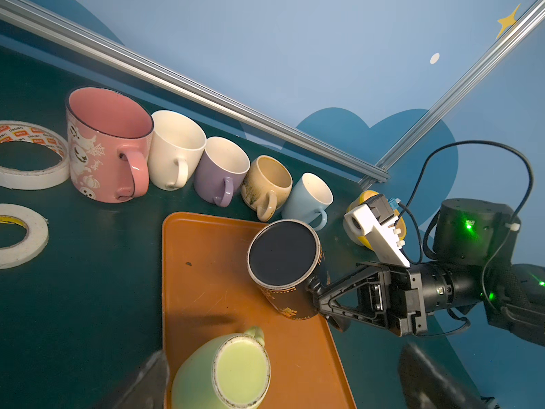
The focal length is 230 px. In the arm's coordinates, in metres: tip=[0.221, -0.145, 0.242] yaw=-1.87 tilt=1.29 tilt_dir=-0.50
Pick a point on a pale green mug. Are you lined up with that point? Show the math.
Pale green mug: pixel (221, 371)
Where the gripper would land if lowered straight down: below the image
Gap right in the image: about 0.023 m
Gap up in the image: about 0.018 m
Image right, in the arm's axes = (cos(yaw), sin(yaw)) = (cos(-1.87), sin(-1.87)) = (-0.295, -0.956)
Image up, in the arm's axes = (-sin(yaw), cos(yaw)) = (0.956, -0.295)
Move = gap right * image right + gap up * image up = 0.023 * (-0.295, -0.956) + 0.018 * (0.956, -0.295) = (0.010, -0.027) m
Goal = tip + move = (0.221, -0.145) + (0.010, -0.027) = (0.231, -0.172) m
Distance to move = sqrt(0.010^2 + (-0.027)^2) = 0.029 m
Lined up (within 0.02 m)? 0.029 >= 0.02, so no
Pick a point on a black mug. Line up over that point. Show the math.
Black mug: pixel (285, 262)
Where the gripper would land if lowered straight down: below the image
Gap right in the image: about 0.077 m
Gap up in the image: about 0.130 m
Image right, in the arm's axes = (cos(yaw), sin(yaw)) = (cos(-1.87), sin(-1.87)) = (-0.295, -0.956)
Image up, in the arm's axes = (-sin(yaw), cos(yaw)) = (0.956, -0.295)
Move = gap right * image right + gap up * image up = 0.077 * (-0.295, -0.956) + 0.130 * (0.956, -0.295) = (0.102, -0.112) m
Goal = tip + move = (0.221, -0.145) + (0.102, -0.112) = (0.323, -0.257) m
Distance to move = sqrt(0.102^2 + (-0.112)^2) = 0.151 m
Lined up already (within 0.02 m)? 0.151 >= 0.02, so no
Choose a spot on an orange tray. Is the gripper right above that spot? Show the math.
Orange tray: pixel (207, 283)
Where the gripper would land if lowered straight down: below the image
Gap right in the image: about 0.018 m
Gap up in the image: about 0.142 m
Image right, in the arm's axes = (cos(yaw), sin(yaw)) = (cos(-1.87), sin(-1.87)) = (-0.295, -0.956)
Image up, in the arm's axes = (-sin(yaw), cos(yaw)) = (0.956, -0.295)
Move = gap right * image right + gap up * image up = 0.018 * (-0.295, -0.956) + 0.142 * (0.956, -0.295) = (0.130, -0.059) m
Goal = tip + move = (0.221, -0.145) + (0.130, -0.059) = (0.351, -0.204) m
Distance to move = sqrt(0.130^2 + (-0.059)^2) = 0.143 m
Lined up (within 0.02 m)? 0.143 >= 0.02, so no
